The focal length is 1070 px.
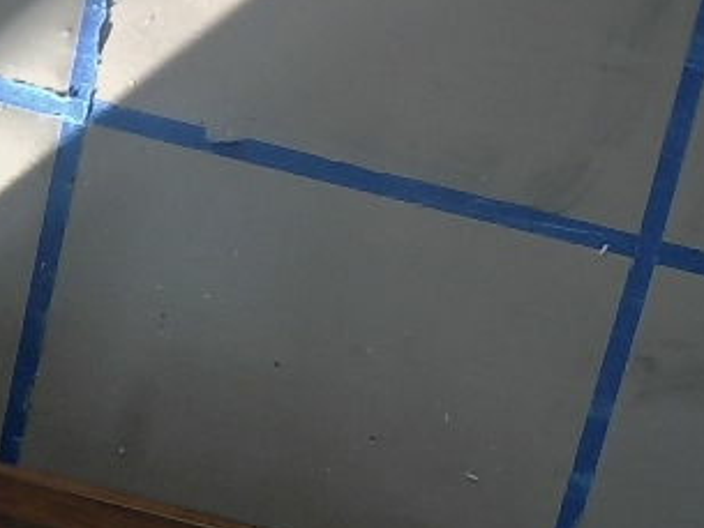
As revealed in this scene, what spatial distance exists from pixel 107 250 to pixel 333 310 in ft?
0.324

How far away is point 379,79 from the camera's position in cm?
43.7

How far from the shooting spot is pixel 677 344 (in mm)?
440

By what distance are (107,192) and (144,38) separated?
6.6 cm

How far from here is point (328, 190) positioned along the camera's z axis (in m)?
0.446

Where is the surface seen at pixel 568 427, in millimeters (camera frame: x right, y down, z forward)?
(93, 70, 450)

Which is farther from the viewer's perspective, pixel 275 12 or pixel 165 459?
pixel 165 459

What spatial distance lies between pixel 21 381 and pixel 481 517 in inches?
8.15

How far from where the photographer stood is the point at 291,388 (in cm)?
46.1

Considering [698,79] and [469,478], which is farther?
[469,478]

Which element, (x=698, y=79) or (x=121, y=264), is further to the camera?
(x=121, y=264)

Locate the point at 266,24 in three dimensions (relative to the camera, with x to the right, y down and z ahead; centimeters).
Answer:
(-3.5, -9.8, 43.9)

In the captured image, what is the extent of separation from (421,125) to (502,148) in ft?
0.114

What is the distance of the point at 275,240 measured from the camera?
1.483 feet

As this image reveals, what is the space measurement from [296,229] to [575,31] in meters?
0.141

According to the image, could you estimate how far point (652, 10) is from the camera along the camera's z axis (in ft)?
1.381

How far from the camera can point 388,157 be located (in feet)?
1.449

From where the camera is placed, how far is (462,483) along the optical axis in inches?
18.07

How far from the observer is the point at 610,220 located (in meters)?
0.435

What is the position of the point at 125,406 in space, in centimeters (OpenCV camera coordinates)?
(-9.7, 6.2, 47.0)

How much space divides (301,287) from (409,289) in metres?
0.046
